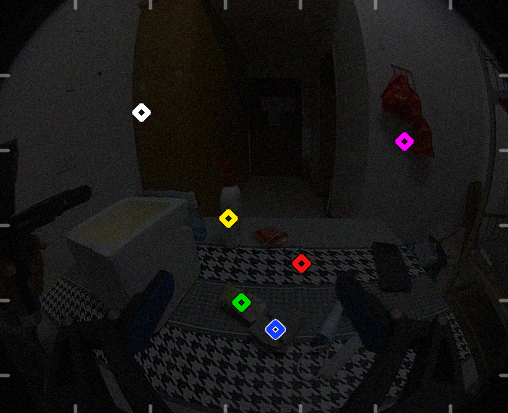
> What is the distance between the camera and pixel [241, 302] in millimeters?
279
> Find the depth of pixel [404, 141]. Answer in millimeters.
1022
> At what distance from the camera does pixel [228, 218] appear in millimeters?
431
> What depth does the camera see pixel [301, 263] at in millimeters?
399
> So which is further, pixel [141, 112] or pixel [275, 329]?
pixel [141, 112]
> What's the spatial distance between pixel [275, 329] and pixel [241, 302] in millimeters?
71
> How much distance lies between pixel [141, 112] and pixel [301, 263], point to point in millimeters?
1709
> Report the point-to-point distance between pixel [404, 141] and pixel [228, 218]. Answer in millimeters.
1401
